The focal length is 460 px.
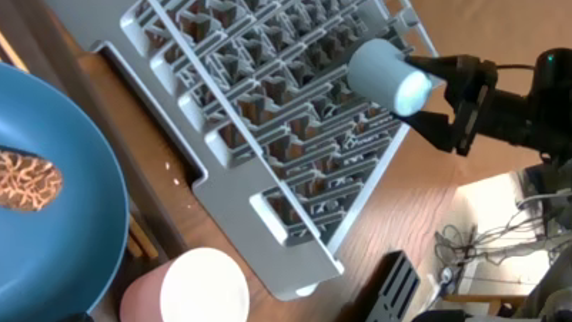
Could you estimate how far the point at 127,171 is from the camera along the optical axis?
42.3 cm

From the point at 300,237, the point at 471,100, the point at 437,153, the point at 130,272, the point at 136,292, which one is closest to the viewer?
the point at 136,292

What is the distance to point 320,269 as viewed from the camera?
1.478ft

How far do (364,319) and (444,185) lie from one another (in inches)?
15.86

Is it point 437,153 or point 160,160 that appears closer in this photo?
point 160,160

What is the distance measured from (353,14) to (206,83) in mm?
440

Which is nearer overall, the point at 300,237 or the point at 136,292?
the point at 136,292

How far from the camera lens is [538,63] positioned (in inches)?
20.88

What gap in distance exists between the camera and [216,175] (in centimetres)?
44.4

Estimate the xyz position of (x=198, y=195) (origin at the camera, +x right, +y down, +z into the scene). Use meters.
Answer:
(-0.086, 0.035, 0.468)

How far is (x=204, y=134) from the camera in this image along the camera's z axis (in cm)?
42.5

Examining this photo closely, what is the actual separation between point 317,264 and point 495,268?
258.1 centimetres

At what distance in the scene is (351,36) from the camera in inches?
28.57

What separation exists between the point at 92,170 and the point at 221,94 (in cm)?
11.8

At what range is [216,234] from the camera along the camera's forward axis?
18.70 inches

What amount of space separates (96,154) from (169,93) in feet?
0.280

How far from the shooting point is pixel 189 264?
34.2cm

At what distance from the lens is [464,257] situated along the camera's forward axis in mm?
2570

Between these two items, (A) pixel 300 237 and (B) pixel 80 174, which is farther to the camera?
(A) pixel 300 237

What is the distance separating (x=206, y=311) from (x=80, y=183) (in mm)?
141

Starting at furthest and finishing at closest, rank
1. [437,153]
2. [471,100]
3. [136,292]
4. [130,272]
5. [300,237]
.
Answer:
[437,153], [471,100], [300,237], [130,272], [136,292]

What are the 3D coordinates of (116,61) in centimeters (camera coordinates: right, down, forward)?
(-15.6, -9.1, 44.1)

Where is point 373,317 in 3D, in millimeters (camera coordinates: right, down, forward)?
(111, 199, 578)
